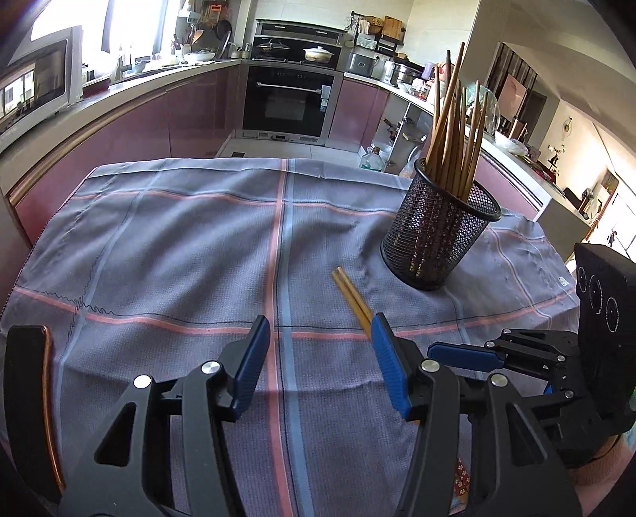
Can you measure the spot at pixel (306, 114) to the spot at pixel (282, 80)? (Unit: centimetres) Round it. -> about 41 centimetres
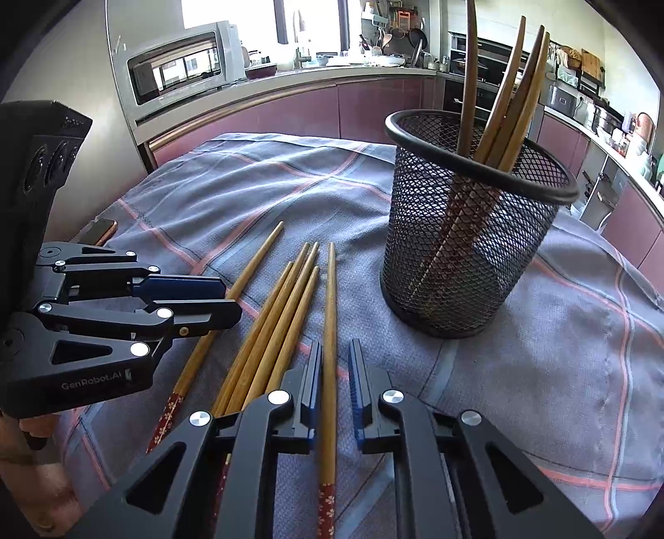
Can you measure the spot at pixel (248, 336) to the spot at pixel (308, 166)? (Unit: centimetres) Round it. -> about 20 centimetres
